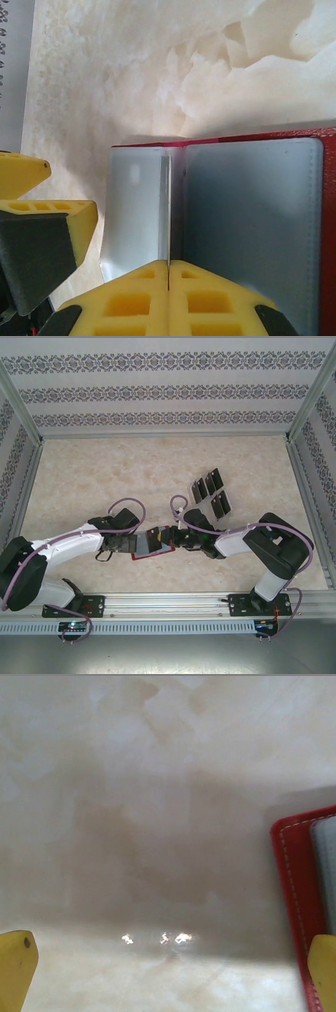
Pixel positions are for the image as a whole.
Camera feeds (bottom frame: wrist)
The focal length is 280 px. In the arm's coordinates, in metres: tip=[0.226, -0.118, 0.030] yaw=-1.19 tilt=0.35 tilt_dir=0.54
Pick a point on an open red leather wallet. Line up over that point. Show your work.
Open red leather wallet: at (294, 879)
Where the gripper would land: (175, 923)
Offset right in the image: about 0.046 m
Offset up in the image: about 0.019 m
Image right, in the arm's axes = (cos(yaw), sin(yaw)) = (cos(-1.19), sin(-1.19)) = (0.372, -0.928)
Image up, in the arm's axes = (-sin(yaw), cos(yaw)) = (0.928, 0.372)
Move = offset right * image right + offset up * image up = 0.046 * (0.372, -0.928) + 0.019 * (0.928, 0.372) = (0.035, -0.036) m
Target = tip + move = (0.226, -0.118) + (0.035, -0.036) = (0.261, -0.154) m
Distance to move = sqrt(0.035^2 + (-0.036)^2) = 0.050 m
Lined up before the move (within 0.02 m)? 0.050 >= 0.02, so no
